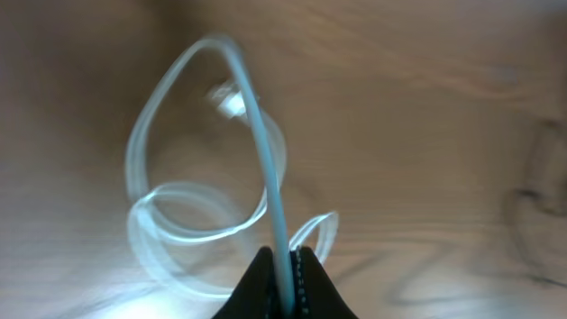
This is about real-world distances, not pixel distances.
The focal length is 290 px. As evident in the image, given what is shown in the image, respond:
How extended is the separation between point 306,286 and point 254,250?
0.549ft

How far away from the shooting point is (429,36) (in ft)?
1.085

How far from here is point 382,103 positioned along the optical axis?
0.966 feet

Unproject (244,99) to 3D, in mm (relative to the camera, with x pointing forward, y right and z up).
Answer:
(227, -30, 46)

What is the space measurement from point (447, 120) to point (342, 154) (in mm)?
163

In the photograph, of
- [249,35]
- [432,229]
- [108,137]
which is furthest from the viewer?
[432,229]

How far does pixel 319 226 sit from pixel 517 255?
0.345 meters

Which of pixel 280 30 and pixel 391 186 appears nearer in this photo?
pixel 280 30

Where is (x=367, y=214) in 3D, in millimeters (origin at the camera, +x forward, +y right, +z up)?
(281, 81, -53)

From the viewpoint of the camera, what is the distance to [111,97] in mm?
186

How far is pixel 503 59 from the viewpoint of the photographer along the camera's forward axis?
40.3 centimetres

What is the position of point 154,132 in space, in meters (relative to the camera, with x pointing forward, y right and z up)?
(0.197, -0.087, 0.018)

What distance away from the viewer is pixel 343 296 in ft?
0.874

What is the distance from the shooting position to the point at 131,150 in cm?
19.1

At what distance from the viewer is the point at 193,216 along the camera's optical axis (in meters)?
0.208

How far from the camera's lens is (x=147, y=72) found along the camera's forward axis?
196 mm

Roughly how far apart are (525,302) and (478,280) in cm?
12.5

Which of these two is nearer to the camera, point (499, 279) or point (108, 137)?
point (108, 137)

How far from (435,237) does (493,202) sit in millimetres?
124

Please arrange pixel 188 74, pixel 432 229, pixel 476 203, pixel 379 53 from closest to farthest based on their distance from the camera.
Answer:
pixel 188 74 → pixel 379 53 → pixel 432 229 → pixel 476 203

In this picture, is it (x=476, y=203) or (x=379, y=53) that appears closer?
(x=379, y=53)

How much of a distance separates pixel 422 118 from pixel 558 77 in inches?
14.02

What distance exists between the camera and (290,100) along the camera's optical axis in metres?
0.246
